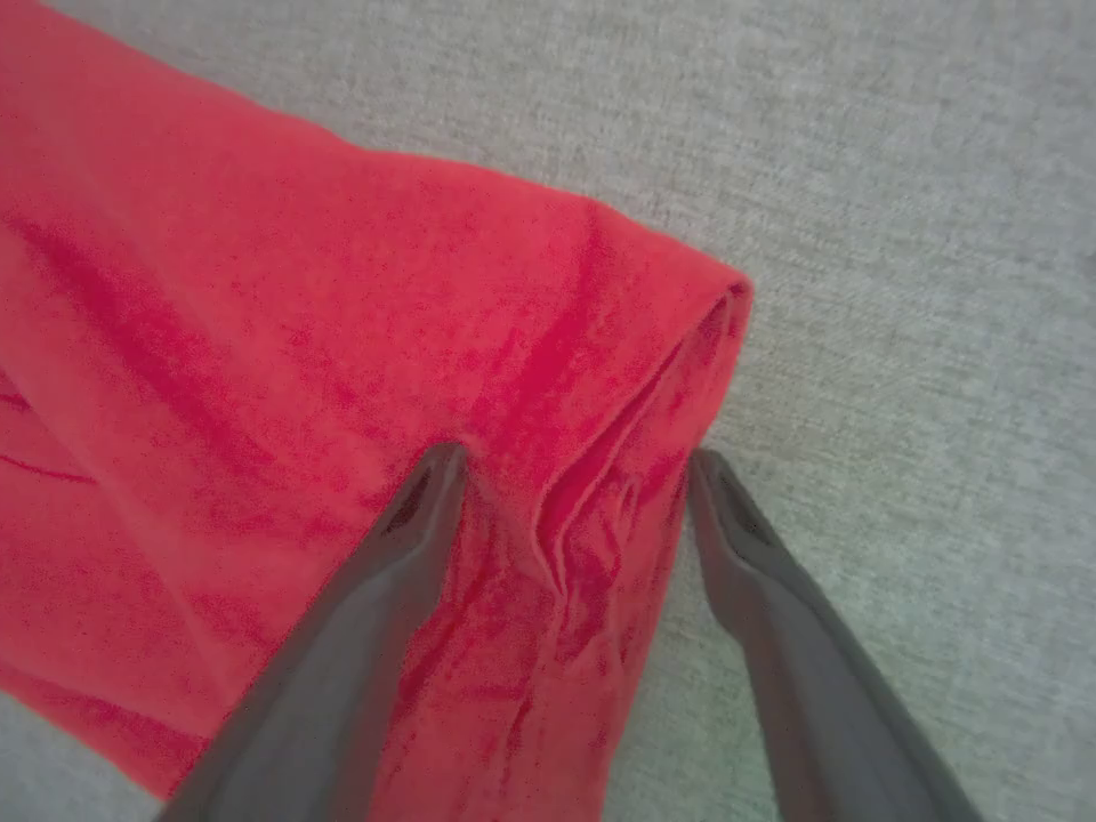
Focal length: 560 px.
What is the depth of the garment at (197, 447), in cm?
10.8
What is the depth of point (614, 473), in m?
0.093
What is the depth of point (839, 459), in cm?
9.2
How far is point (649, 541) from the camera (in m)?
0.094
